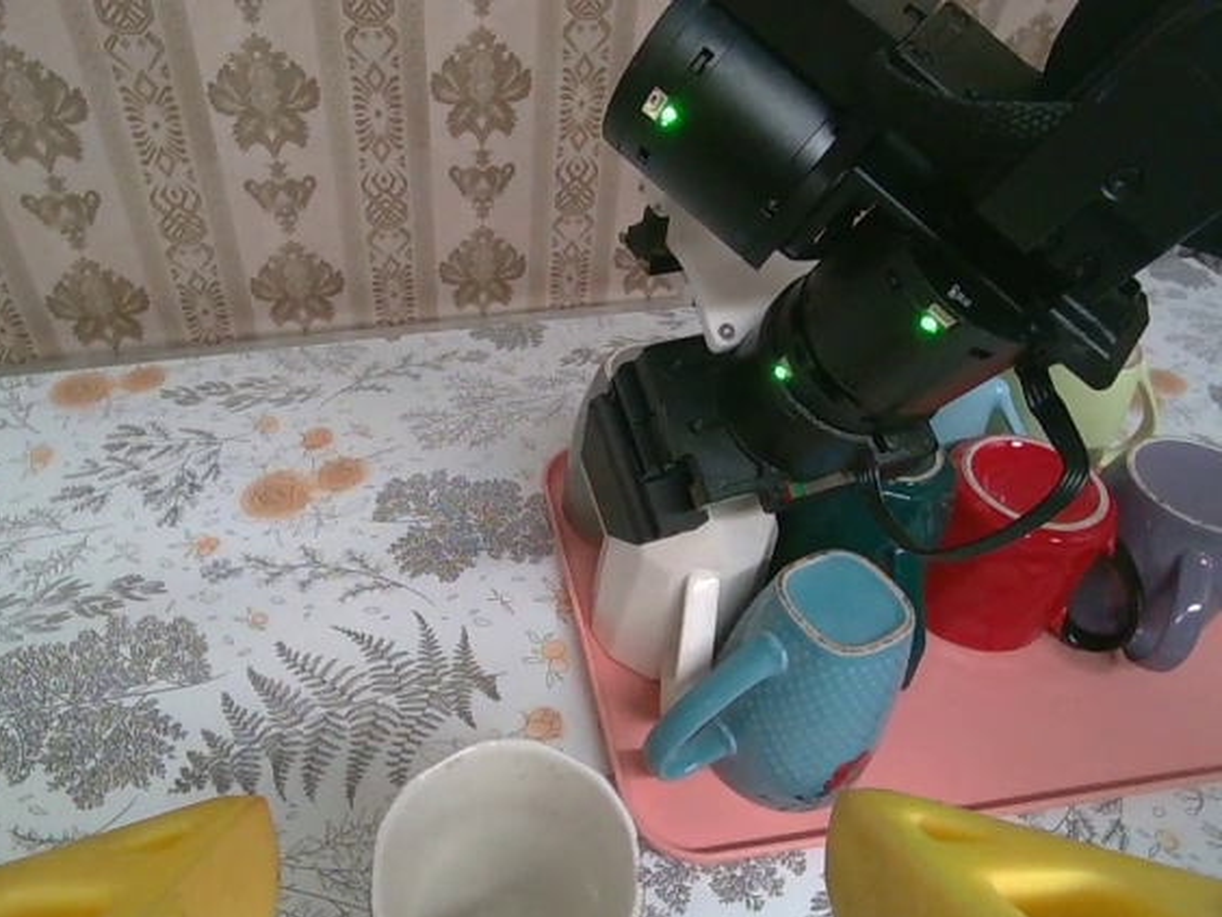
Which way does the blue textured mug located at (800, 673) slide in the picture if it's pulled toward the cream mug located at (404, 868), right or left?
=> left
If a printer prints this photo starting from its top edge, which of the blue textured mug located at (800, 673) or the cream mug located at (404, 868) gets printed first?
=> the blue textured mug
Suppose someone rolled the cream mug located at (404, 868) directly at the blue textured mug located at (800, 673). Would it head toward the right or left of the photo?
=> right
If rows were numbered upward starting from the bottom edge, which of the cream mug located at (404, 868) or the blue textured mug located at (800, 673) would be in a higher-numbered row?
=> the blue textured mug
